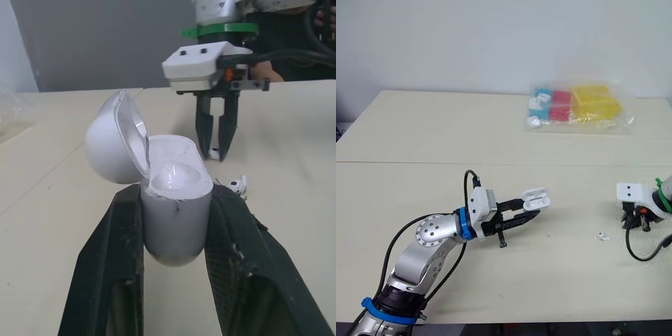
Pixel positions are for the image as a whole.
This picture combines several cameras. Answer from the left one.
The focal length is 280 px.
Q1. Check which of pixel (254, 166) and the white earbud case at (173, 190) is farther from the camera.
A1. Pixel (254, 166) sits farther back.

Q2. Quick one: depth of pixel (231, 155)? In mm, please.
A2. Roughly 333 mm from the viewpoint.

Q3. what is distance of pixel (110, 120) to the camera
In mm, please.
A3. Roughly 77 mm.

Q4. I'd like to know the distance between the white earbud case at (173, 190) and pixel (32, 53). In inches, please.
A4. Roughly 37.9 in.

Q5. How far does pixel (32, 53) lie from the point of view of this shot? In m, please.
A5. It's roughly 0.848 m from the lens.

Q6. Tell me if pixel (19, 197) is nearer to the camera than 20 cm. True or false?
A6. False.

